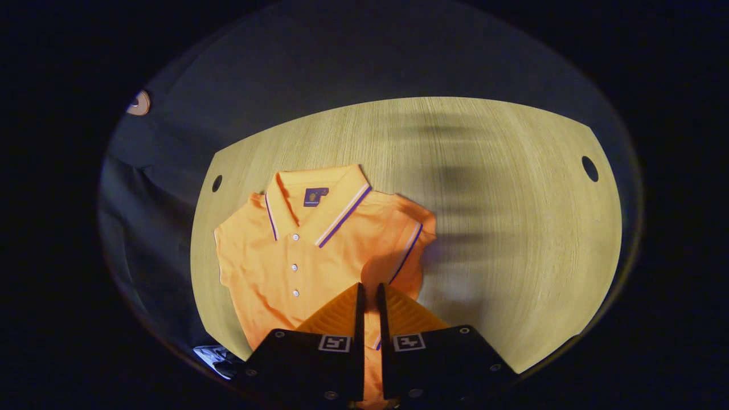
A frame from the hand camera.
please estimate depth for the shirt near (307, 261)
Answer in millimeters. Somewhere near 217 millimeters.
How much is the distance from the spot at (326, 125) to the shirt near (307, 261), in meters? Close to 0.262 meters.
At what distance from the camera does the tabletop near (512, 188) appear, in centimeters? That's 17.2 centimeters.
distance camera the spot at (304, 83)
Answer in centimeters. Somewhere near 21.8 centimeters.
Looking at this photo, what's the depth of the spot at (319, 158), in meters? It's roughly 0.274 meters from the lens.
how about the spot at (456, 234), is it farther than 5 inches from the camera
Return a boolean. True
